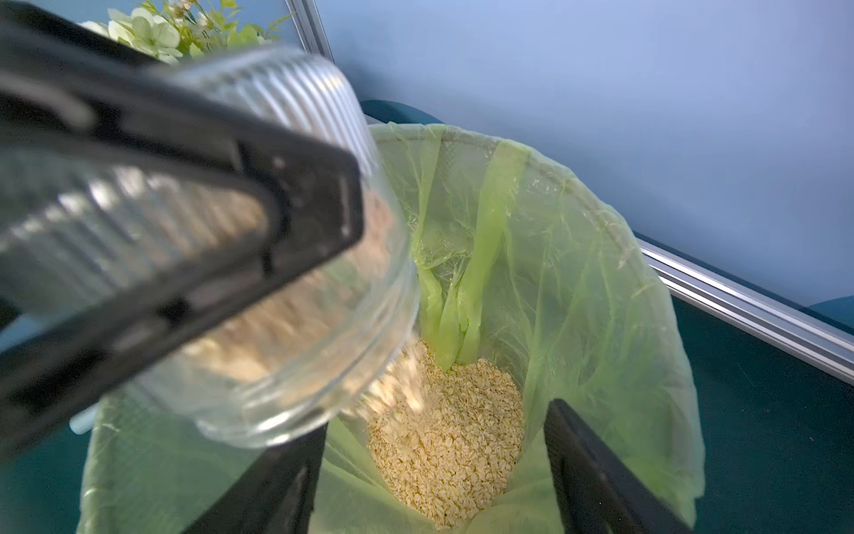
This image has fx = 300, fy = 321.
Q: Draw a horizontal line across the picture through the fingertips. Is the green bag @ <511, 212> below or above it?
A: The green bag @ <511, 212> appears above the fingertips in the picture.
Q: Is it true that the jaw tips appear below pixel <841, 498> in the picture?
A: No.
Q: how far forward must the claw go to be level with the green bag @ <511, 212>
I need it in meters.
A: 0.158 m or so.
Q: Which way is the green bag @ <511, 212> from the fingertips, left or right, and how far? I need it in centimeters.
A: Roughly 6.3 cm to the right.
